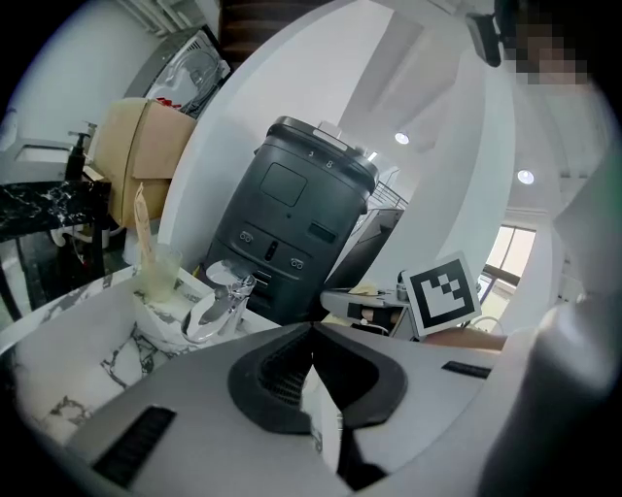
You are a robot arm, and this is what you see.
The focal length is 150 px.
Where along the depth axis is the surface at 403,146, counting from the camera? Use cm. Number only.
402.3

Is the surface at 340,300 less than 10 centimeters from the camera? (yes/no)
No.

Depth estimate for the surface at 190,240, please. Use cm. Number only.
61.2

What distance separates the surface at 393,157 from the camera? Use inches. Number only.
177.7

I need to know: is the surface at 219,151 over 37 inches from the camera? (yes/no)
No.

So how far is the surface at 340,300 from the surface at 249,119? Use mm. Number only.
817

